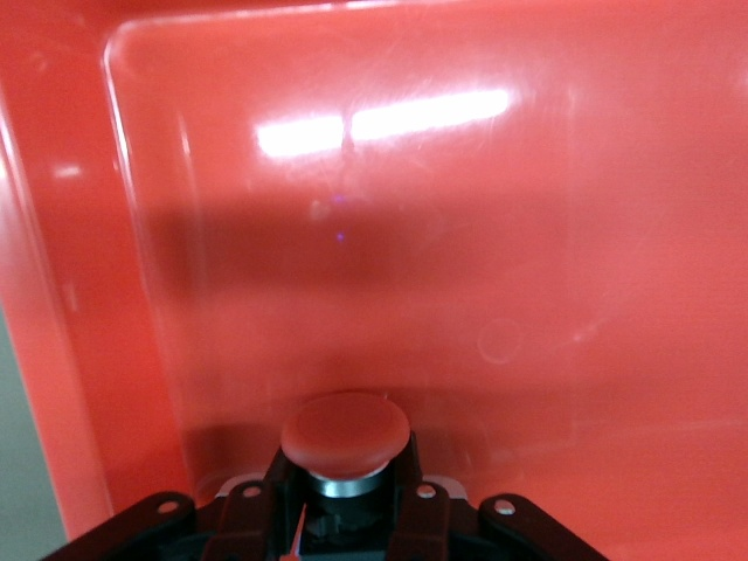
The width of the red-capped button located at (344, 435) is 1.4 in.
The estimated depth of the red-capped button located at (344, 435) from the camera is 5.1 in.
